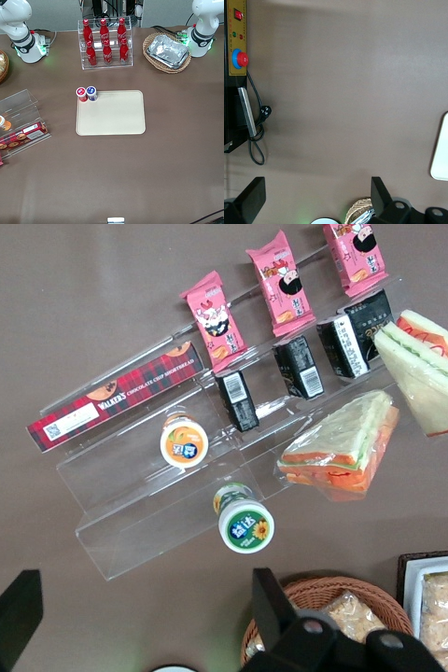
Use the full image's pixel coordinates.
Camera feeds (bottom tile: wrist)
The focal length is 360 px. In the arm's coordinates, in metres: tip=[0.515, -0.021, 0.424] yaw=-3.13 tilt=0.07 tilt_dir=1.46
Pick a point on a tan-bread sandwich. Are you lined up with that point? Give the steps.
Tan-bread sandwich: pixel (341, 449)
Spot straight below the gripper: (167, 451)
Gap right in the picture ≈ 0.165 m
Gap up in the picture ≈ 0.013 m
Picture right, in the arm's axes = (cos(yaw), sin(yaw)) = (cos(-3.13), sin(-3.13)) = (-1.000, -0.012)
Picture up, in the arm's axes = (-sin(yaw), cos(yaw)) = (0.012, -1.000)
Move = gap right * picture right + gap up * picture up = 0.165 * (-1.000, -0.012) + 0.013 * (0.012, -1.000) = (-0.165, -0.015) m
Goal = tip + move = (0.515, -0.021) + (-0.165, -0.015) = (0.350, -0.036) m
Distance to move = sqrt((-0.165)^2 + (-0.015)^2) = 0.166 m
Lined up (within 0.02 m)? 0.166 >= 0.02, so no
